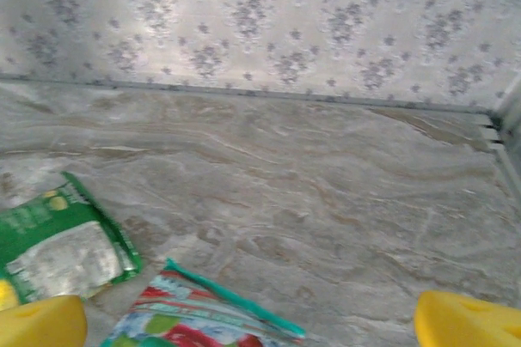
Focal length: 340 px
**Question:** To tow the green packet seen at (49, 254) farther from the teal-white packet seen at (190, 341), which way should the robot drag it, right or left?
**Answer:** left

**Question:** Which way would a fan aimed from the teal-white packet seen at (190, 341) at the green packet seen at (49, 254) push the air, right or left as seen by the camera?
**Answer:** left

